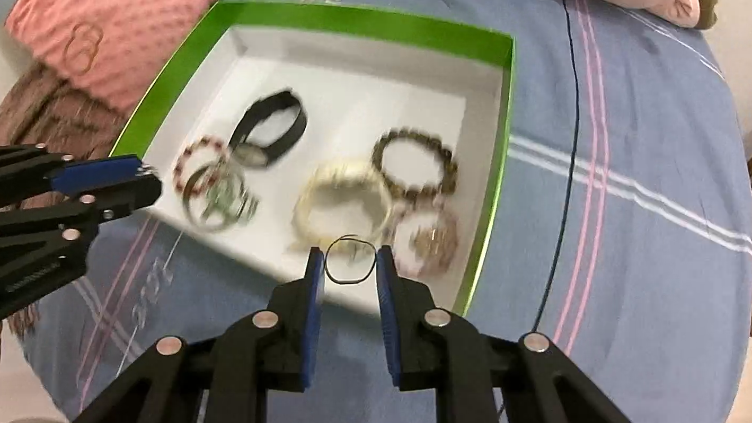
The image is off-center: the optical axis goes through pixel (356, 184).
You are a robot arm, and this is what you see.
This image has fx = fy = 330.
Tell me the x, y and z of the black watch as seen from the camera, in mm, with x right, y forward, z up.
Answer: (-79, 253, 15)
